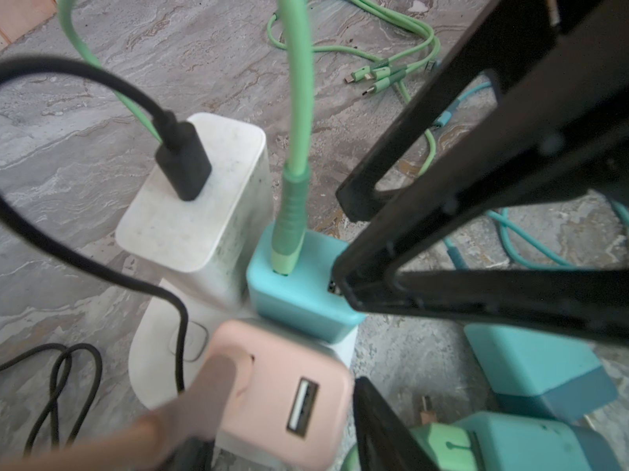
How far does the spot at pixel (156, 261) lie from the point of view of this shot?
2.8 in
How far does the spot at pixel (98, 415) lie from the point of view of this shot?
4.8 in
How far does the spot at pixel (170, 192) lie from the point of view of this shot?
3.2 in
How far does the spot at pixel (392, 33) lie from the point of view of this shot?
10.6 in
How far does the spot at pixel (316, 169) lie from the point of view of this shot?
7.8 in
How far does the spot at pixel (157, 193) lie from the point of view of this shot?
3.1 in
